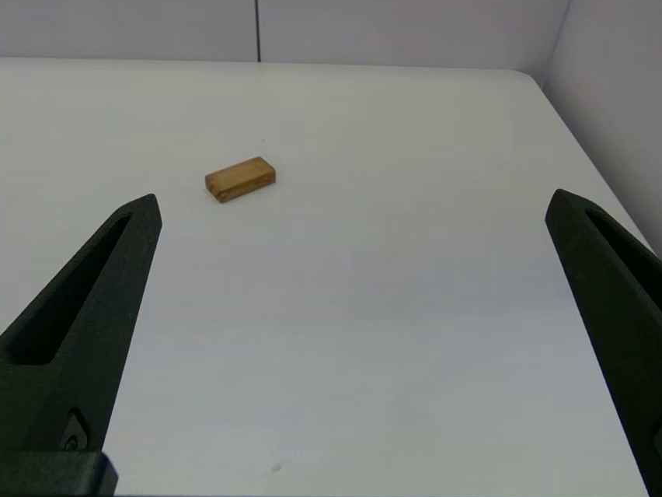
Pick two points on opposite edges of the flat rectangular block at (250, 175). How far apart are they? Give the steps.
Physical size ≈ 7.0 cm
Edges: (208, 191), (273, 167)
Size in pixels = √((273 - 208)² + (191 - 167)²) = 69 px
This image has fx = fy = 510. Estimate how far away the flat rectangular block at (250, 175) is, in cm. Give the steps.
Distance from the camera = focal length · physical size / size in pixels = 510 · 7.0 / 69 = 51.7 cm
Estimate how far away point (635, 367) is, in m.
0.088
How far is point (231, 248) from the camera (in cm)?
44.4
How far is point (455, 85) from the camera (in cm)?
67.1
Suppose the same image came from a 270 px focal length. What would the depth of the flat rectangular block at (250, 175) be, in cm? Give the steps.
Distance from the camera = focal length · physical size / size in pixels = 270 · 7.0 / 69 = 27.4 cm
